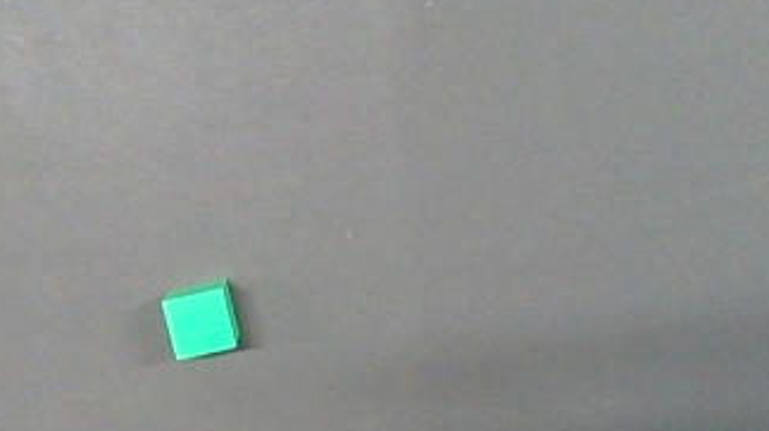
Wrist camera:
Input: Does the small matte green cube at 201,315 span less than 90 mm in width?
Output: yes
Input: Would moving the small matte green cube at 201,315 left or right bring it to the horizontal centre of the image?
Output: right
